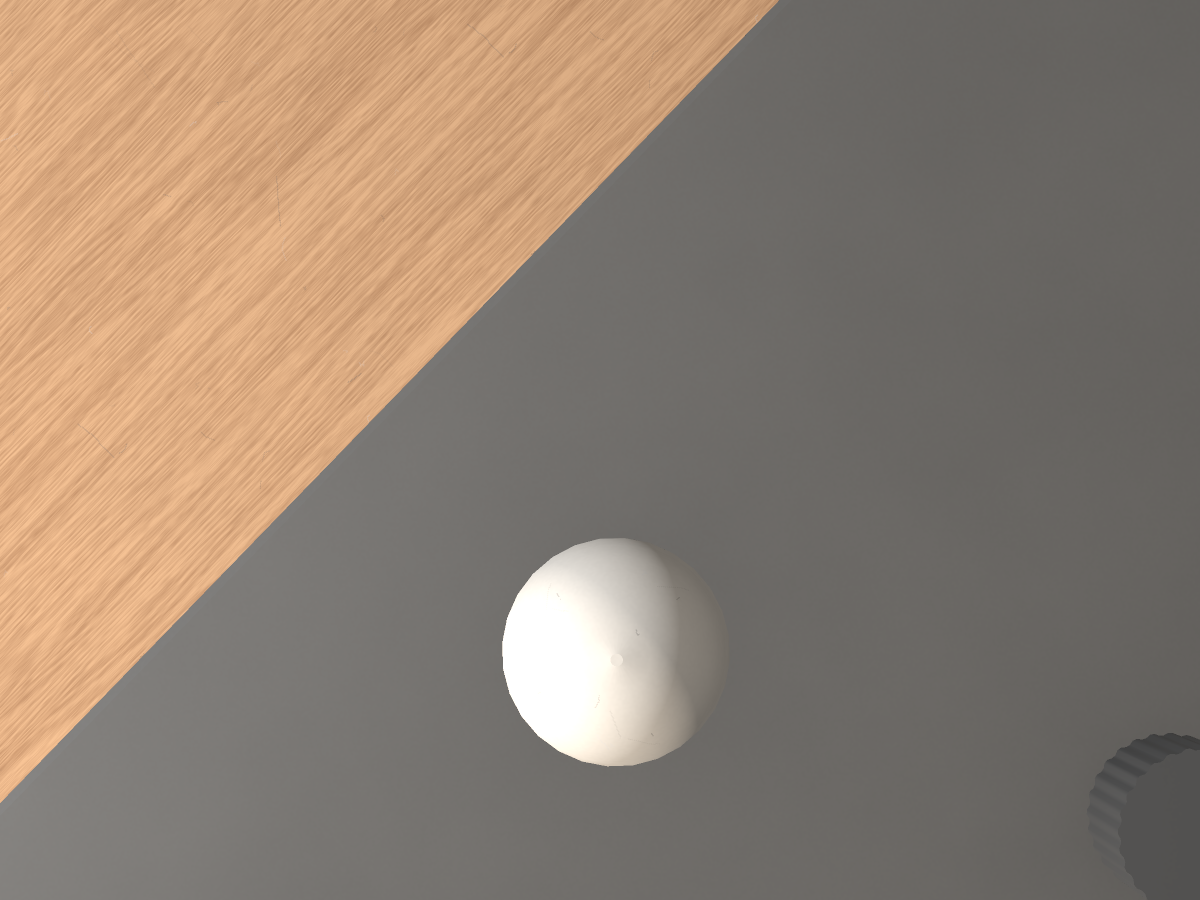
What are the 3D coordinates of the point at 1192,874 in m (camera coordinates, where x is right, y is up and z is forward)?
(0.111, -0.079, 0.364)

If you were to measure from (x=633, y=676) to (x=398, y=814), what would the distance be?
70 millimetres

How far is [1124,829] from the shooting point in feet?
1.20

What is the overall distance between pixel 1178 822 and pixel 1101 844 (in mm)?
21

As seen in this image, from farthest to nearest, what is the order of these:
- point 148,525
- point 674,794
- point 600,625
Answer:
point 148,525
point 674,794
point 600,625

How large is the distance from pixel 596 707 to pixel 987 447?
10.0 centimetres

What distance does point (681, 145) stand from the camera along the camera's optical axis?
1.285ft

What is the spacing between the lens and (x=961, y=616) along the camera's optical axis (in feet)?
1.28

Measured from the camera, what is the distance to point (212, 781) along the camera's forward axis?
38.8 cm

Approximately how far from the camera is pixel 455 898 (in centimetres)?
38.7

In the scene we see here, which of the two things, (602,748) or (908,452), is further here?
(908,452)

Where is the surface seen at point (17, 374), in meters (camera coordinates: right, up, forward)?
(-0.352, 0.046, 1.178)

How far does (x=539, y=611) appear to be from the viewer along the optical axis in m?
0.35

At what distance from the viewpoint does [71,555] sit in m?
1.17

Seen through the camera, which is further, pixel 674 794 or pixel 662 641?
pixel 674 794

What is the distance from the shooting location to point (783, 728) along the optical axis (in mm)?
388

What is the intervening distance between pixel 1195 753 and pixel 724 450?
4.19 inches

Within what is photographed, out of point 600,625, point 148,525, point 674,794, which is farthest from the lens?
point 148,525

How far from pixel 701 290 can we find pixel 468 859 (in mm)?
123

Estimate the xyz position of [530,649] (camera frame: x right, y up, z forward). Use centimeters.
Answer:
(-1.3, -3.6, 35.3)

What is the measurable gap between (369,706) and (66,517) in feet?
2.73

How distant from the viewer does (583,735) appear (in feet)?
1.16

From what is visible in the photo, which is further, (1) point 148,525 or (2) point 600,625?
(1) point 148,525
